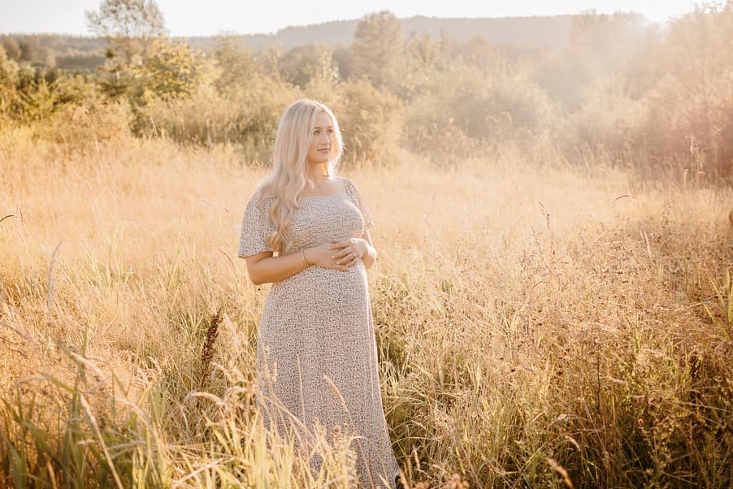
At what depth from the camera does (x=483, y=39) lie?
52282 mm

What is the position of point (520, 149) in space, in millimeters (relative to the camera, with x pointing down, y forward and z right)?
(-2337, 14324, 3783)

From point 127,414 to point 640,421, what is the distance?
1913mm

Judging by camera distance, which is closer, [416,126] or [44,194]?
[44,194]

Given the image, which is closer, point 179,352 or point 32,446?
point 32,446

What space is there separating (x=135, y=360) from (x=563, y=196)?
256 inches

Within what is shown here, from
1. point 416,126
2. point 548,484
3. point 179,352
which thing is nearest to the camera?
point 548,484

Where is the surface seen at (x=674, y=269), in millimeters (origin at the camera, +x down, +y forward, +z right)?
(187, 4311, 2256)

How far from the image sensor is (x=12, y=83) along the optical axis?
66.1 feet

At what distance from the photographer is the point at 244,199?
271 inches

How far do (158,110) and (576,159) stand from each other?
410 inches

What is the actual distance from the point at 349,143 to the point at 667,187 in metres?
6.21

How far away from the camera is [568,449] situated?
245 centimetres

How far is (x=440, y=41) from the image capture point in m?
53.6

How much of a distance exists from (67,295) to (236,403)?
303 cm

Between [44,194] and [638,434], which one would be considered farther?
[44,194]

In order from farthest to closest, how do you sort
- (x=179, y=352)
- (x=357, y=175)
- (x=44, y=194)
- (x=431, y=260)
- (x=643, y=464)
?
(x=357, y=175) → (x=44, y=194) → (x=431, y=260) → (x=179, y=352) → (x=643, y=464)

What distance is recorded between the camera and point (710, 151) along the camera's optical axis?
1150 centimetres

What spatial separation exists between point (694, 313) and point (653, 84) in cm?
1977

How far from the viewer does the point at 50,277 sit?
6.01 feet

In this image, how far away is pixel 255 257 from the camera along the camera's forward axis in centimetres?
277

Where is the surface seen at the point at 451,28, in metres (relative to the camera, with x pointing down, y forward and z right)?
(-30.60, 81.52, 11.81)

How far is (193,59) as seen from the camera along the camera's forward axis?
1939 centimetres
